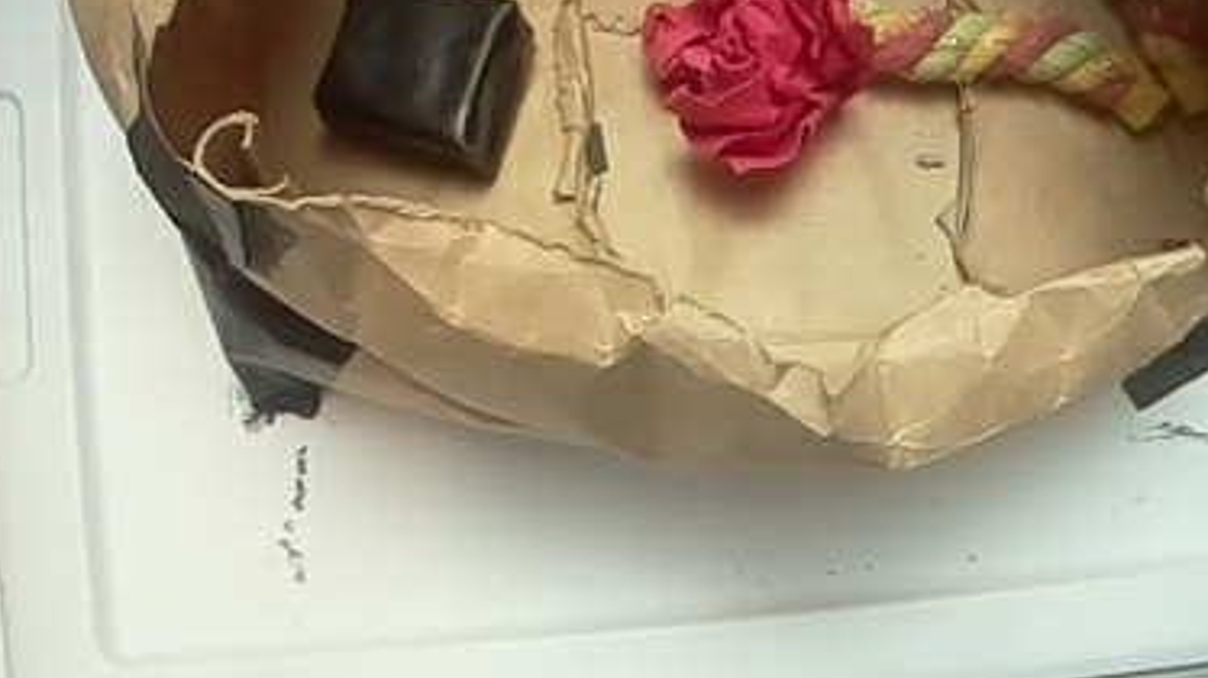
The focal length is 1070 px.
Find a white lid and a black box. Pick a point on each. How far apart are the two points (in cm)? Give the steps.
White lid: pixel (731, 579), depth ≈ 28.1 cm
Black box: pixel (431, 72), depth ≈ 26.7 cm
Offset across the image ≈ 15.0 cm
Depth offset = 28.1 - 26.7 = 1.4 cm
Straight-line distance = √(offset across the image² + depth offset²) = √(15.0² + 1.4²) = 15.1 cm
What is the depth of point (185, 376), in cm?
28.7
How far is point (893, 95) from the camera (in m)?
0.287
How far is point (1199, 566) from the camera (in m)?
0.281
